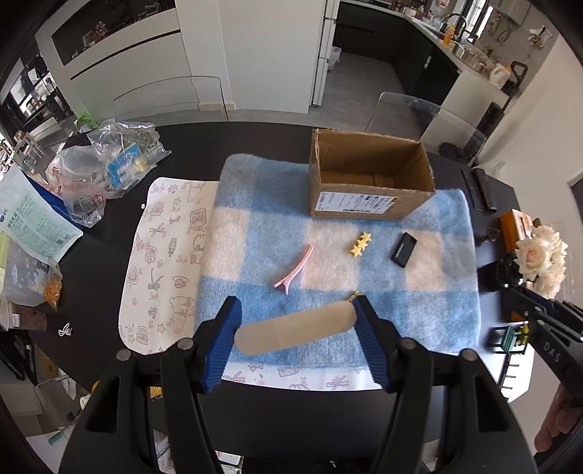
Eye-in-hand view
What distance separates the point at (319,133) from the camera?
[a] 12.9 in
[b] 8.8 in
[a]
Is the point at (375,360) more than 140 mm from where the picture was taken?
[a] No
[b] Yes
[a]
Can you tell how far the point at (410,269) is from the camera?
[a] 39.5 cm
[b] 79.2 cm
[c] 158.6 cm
[a]
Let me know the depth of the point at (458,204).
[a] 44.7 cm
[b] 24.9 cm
[a]
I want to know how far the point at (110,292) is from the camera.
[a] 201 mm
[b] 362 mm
[b]
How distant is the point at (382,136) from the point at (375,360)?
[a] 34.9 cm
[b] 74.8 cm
[a]
